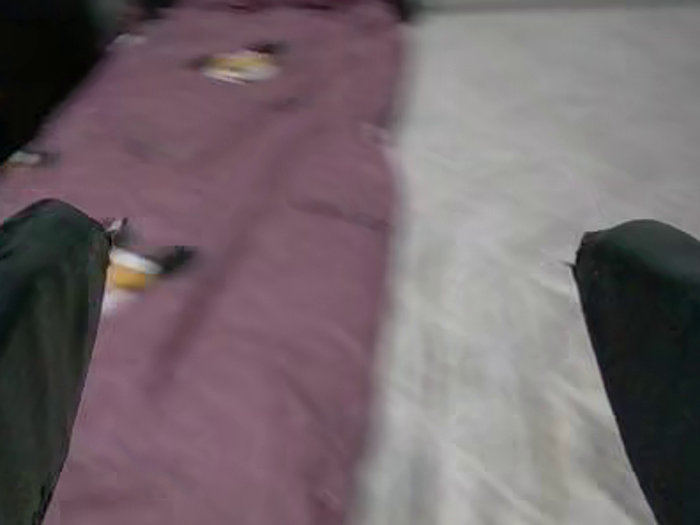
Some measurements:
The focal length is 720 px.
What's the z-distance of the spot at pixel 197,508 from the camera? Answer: The camera is separated from the spot at pixel 197,508 by 423mm.
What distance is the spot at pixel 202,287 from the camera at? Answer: Looking through the camera, the spot at pixel 202,287 is about 599mm away.
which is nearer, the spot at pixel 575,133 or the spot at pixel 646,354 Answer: Between the spot at pixel 575,133 and the spot at pixel 646,354, the lens is nearest to the spot at pixel 646,354.
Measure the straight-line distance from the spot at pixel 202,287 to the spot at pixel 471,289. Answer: distance from the spot at pixel 202,287 to the spot at pixel 471,289 is roughly 225mm
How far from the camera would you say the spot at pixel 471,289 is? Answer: From where the picture was taken, the spot at pixel 471,289 is about 622mm away.
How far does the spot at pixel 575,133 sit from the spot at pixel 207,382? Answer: Going straight from the spot at pixel 207,382 to the spot at pixel 575,133 covers 538mm.
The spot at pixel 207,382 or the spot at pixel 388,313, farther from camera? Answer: When the spot at pixel 207,382 and the spot at pixel 388,313 are compared by camera distance, the farther is the spot at pixel 388,313.
